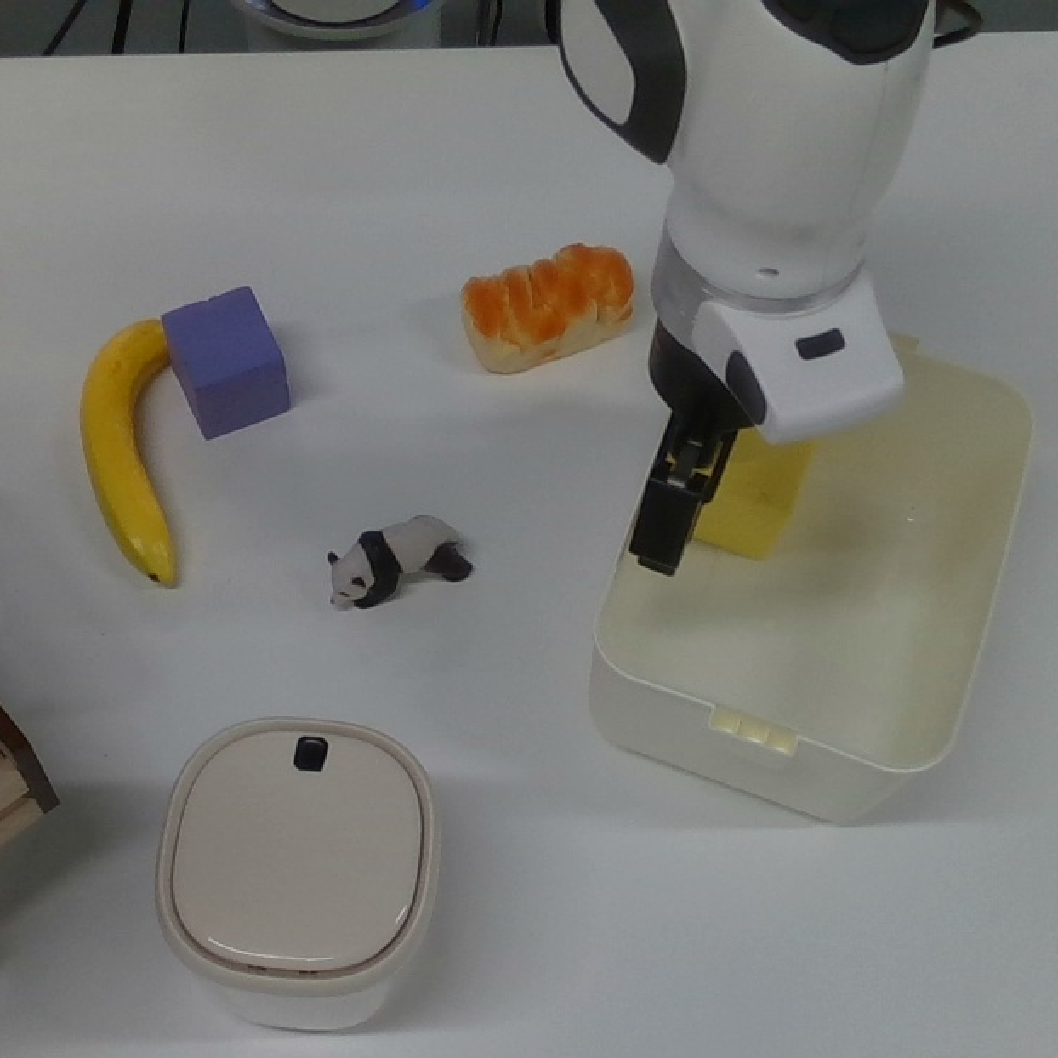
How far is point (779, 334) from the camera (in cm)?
64.7
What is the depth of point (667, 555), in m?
0.77
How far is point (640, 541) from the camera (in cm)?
77.1
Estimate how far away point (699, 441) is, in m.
0.74
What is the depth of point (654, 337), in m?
0.73
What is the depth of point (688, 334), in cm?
67.9
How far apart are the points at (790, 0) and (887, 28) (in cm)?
3.7
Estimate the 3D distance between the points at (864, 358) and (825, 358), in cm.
1.8
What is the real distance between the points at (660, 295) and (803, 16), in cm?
16.2
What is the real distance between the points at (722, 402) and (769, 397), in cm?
7.4
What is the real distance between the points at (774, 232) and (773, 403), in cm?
7.2
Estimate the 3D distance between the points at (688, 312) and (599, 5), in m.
0.13
